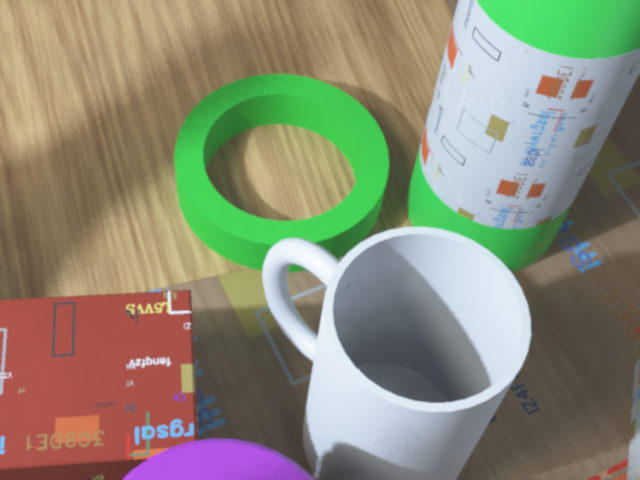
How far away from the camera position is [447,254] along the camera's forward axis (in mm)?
362

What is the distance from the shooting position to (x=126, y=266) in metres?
0.464

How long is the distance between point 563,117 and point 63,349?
0.205m

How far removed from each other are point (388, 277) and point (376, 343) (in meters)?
0.057

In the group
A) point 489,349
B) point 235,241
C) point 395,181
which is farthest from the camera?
point 395,181

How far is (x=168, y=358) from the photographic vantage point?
36.2 cm

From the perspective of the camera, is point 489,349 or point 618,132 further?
point 618,132

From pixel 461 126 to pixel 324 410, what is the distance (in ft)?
0.425

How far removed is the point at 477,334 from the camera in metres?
0.384

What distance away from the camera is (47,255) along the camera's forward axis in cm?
46.4

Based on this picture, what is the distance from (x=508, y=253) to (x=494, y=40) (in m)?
0.130

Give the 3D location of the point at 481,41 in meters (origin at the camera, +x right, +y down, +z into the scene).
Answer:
(0.060, -0.074, 0.368)

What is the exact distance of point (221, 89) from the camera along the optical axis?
494 mm

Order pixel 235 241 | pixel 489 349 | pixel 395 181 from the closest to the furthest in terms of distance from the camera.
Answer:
pixel 489 349, pixel 235 241, pixel 395 181

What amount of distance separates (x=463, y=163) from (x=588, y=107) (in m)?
0.063

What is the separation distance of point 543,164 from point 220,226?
0.479 feet

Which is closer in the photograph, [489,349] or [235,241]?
[489,349]

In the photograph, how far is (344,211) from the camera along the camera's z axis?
18.14 inches

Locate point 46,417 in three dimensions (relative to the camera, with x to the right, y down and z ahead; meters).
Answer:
(-0.095, 0.062, 0.347)

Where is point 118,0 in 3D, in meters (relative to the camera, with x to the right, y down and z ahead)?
(-0.112, -0.134, 0.554)

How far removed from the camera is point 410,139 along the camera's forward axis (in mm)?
518

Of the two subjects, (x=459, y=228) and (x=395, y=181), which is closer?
(x=459, y=228)

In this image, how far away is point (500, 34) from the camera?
35.8 cm
